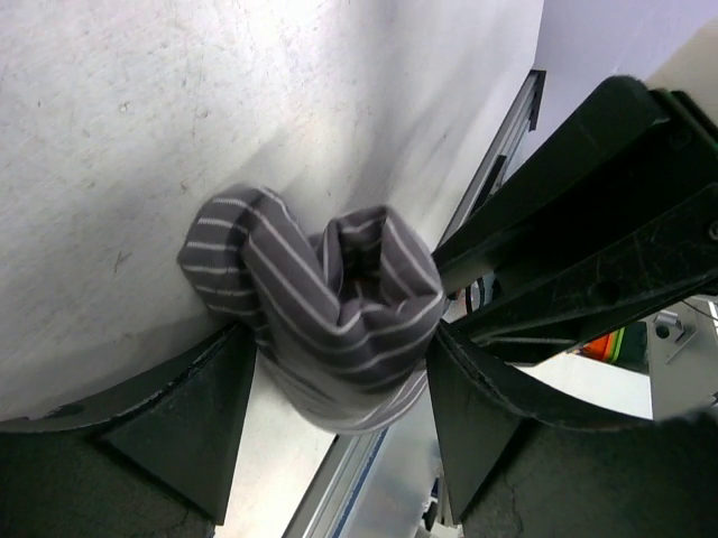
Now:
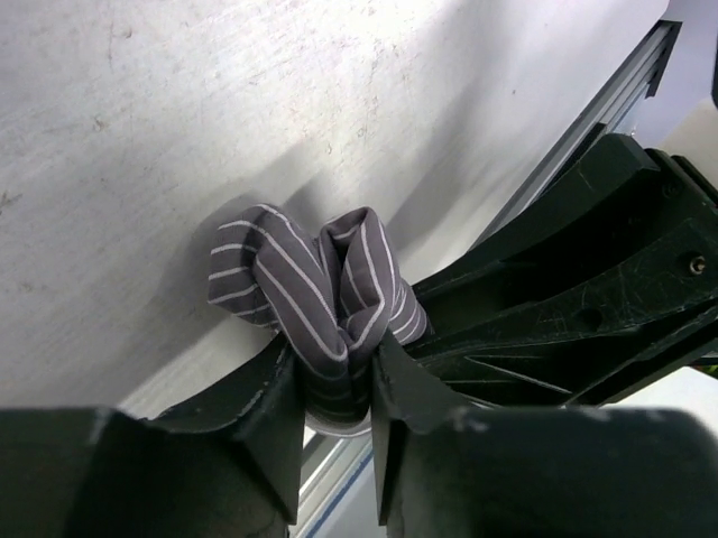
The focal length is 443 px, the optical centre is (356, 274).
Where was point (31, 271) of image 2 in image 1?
[131, 319]
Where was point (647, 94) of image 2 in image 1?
[530, 129]
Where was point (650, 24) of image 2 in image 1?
[525, 73]
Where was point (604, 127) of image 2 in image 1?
[505, 158]
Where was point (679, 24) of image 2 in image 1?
[543, 72]
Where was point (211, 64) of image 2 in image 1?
[255, 130]
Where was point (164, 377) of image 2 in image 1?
hidden
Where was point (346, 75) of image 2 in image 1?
[338, 132]
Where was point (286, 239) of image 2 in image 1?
moved
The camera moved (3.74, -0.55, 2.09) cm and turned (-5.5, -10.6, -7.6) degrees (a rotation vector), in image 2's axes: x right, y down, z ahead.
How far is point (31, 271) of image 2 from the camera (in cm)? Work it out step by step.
Same point in image 1: (131, 319)
Lens distortion: small
Corrected for the turn = (131, 319) rotated by (5.5, 10.6, 7.6) degrees = (226, 252)
Parallax in x = 226 − 31 = 195 px
Pixels from centre = 226 − 356 = -130 px
Depth = (focal length × move right − pixels from centre × move ahead) ÷ parallax = (443 × 3.74 − (-130) × 2.09) ÷ 195 = (1656.82 − (-271.7)) ÷ 195 = 1928.52 ÷ 195 = 9.9 cm
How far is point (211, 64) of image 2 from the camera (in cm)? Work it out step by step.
Same point in image 1: (255, 130)
Lens distortion: small
Corrected for the turn = (255, 130) rotated by (5.5, 10.6, 7.6) degrees = (359, 78)
Parallax in x = 359 − 211 = 148 px
Pixels from centre = 359 − 356 = 3 px
Depth = (focal length × move right − pixels from centre × move ahead) ÷ parallax = (443 × 3.74 − 3 × 2.09) ÷ 148 = (1656.82 − 6.27) ÷ 148 = 1650.55 ÷ 148 = 11.2 cm
